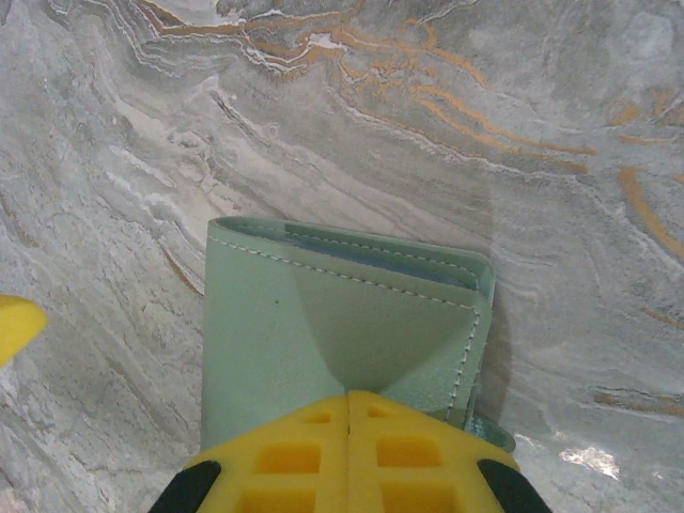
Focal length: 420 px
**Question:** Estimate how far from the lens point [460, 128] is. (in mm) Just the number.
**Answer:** 97

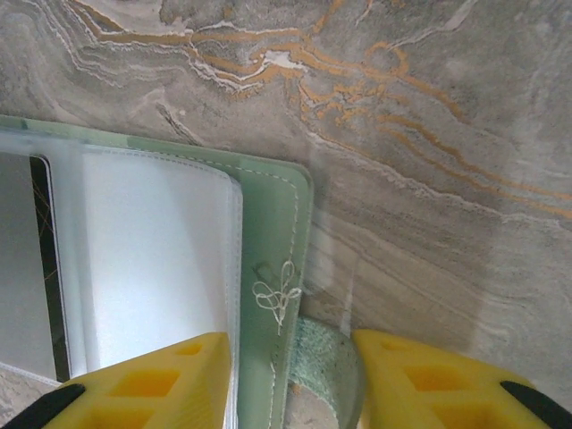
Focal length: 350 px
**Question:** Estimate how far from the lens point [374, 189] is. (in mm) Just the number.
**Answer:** 83

